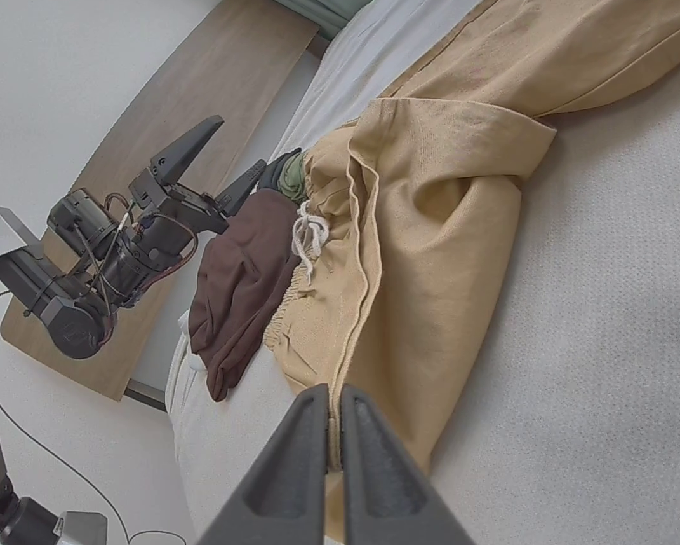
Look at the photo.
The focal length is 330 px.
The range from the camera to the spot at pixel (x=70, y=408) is 723 mm.
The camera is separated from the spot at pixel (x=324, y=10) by 1032 mm.
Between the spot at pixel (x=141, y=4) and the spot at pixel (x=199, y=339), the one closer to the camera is the spot at pixel (x=199, y=339).
